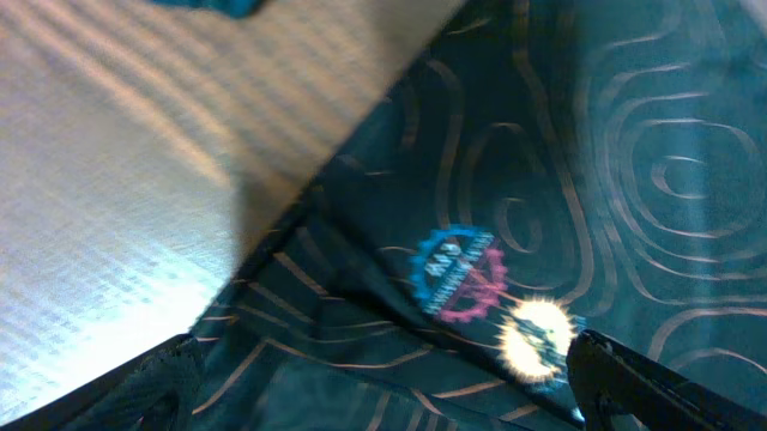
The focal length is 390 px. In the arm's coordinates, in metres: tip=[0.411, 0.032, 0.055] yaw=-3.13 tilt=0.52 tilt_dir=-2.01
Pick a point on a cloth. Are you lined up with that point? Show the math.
Cloth: pixel (531, 208)
Spot straight below the gripper: (344, 300)
Error right in the image ≈ 0.083 m
Error up in the image ≈ 0.039 m
Image right, in the arm's axes = (cos(yaw), sin(yaw)) = (cos(-3.13), sin(-3.13)) = (-1.000, -0.012)
Image up, in the arm's axes = (-sin(yaw), cos(yaw)) = (0.012, -1.000)
Move = error right × image right + error up × image up = 0.083 × (-1.000, -0.012) + 0.039 × (0.012, -1.000) = (-0.083, -0.040) m
Goal = tip + move = (0.411, 0.032) + (-0.083, -0.040) = (0.328, -0.008) m
Length of the move = √((-0.083)² + (-0.040)²) = 0.092 m
Lined up (within 0.02 m)? 0.092 ≥ 0.02, so no
